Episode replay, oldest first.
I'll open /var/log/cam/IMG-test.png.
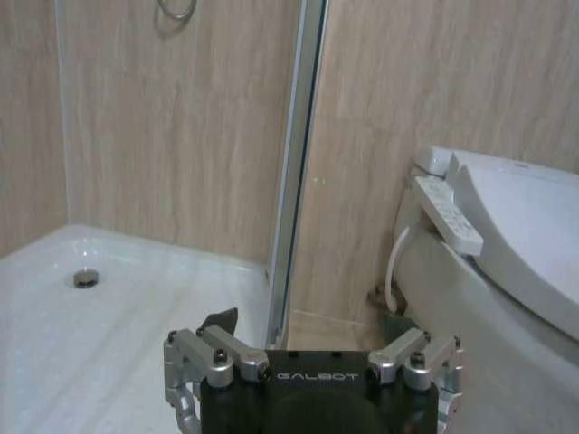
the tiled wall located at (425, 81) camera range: 103 centimeters.
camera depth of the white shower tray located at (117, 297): 92 centimeters.
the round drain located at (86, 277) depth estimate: 95 centimeters.
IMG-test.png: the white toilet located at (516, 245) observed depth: 60 centimeters.
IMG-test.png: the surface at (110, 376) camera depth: 72 centimeters.
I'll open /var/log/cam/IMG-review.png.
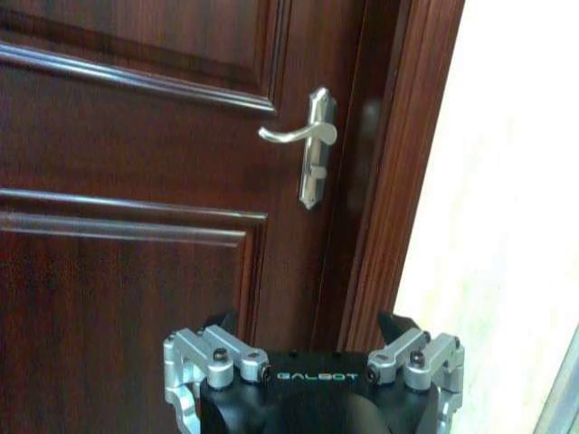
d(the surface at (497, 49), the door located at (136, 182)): 56 centimeters.
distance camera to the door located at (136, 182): 45 centimeters.
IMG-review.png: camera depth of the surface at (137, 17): 40 centimeters.
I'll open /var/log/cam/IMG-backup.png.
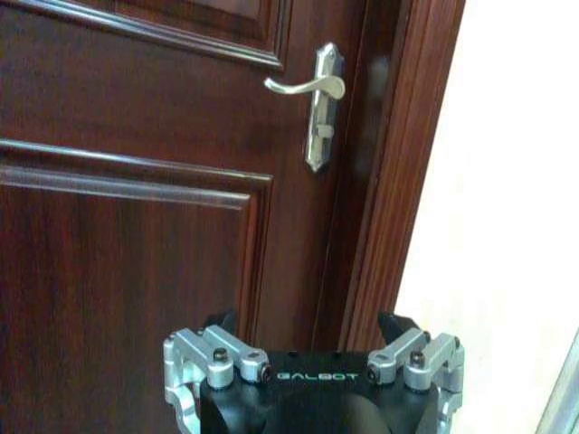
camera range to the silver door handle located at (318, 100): 47 centimeters.
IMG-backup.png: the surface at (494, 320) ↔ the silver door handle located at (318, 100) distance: 48 centimeters.
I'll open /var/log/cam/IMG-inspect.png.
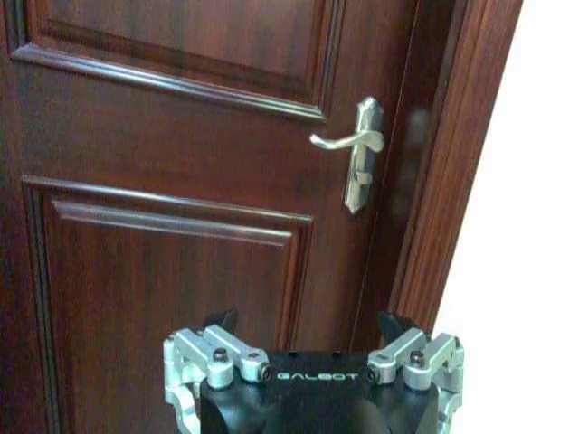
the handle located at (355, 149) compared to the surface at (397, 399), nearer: The surface at (397, 399).
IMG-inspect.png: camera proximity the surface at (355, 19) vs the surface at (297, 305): The surface at (355, 19).
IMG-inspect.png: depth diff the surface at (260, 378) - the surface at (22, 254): -35 centimeters.
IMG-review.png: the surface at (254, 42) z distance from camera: 44 centimeters.
